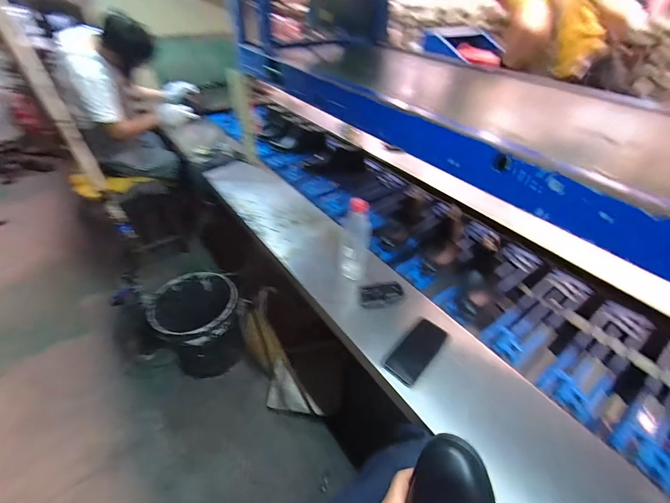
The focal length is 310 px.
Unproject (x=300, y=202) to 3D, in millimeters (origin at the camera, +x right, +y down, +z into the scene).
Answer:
(-129, -181, 1174)

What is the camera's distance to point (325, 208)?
3.724ft

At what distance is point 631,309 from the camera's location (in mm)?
928

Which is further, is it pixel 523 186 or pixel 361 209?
pixel 361 209

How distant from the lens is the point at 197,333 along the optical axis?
1141 millimetres

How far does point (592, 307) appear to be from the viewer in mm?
861

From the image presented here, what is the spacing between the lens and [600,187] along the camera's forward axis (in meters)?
0.464

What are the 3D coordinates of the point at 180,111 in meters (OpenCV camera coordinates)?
(-0.824, -0.749, 1.680)

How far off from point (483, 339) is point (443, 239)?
12.48 inches

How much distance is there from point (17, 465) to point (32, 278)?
3.237ft

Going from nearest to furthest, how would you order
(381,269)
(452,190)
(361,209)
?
(361,209), (381,269), (452,190)

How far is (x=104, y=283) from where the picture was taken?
1835 millimetres

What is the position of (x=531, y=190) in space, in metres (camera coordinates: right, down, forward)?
(0.291, -0.090, 0.465)

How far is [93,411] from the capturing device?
127.0cm

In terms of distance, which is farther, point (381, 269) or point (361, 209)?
point (381, 269)

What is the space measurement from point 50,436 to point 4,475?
0.151m

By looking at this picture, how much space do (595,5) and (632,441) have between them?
1.413 meters

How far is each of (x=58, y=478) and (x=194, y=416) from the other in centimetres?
48.2

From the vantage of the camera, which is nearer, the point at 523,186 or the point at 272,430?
the point at 523,186

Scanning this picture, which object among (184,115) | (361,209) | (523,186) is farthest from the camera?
(184,115)

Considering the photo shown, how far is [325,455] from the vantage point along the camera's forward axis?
46.90 inches

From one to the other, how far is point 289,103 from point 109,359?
1.690m

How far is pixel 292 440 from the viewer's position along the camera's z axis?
1219 mm
